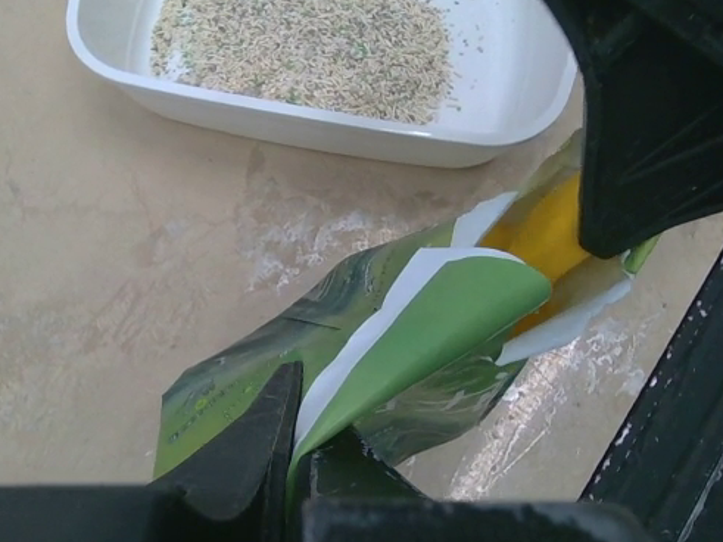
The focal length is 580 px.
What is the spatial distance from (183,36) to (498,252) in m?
0.448

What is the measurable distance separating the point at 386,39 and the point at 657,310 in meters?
0.300

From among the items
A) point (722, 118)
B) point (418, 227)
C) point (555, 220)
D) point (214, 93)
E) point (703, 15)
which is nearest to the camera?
point (703, 15)

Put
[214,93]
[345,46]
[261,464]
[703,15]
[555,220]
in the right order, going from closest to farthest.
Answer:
[261,464]
[703,15]
[555,220]
[214,93]
[345,46]

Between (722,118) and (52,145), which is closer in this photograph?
(722,118)

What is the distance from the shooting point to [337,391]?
0.325ft

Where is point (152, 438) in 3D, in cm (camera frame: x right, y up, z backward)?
(-14.3, -11.4, -38.2)

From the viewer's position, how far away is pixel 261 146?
0.453m

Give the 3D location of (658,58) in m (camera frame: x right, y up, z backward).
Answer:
(0.067, 0.048, -0.133)

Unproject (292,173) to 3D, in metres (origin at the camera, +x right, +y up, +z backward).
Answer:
(-0.054, 0.076, -0.448)

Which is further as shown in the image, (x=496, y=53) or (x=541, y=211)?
(x=496, y=53)

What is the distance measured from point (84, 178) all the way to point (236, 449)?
1.357ft

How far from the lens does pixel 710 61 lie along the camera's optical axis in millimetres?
131

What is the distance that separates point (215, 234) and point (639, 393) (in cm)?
32.7

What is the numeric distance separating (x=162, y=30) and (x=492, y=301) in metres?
0.466

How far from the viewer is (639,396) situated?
40.7cm

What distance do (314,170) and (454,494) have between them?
10.13 inches

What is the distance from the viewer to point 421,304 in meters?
0.104

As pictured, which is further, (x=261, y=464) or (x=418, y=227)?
(x=418, y=227)

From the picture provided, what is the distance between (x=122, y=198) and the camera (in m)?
0.434

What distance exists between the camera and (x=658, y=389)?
0.408m

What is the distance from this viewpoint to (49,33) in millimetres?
477

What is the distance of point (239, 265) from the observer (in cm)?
42.2
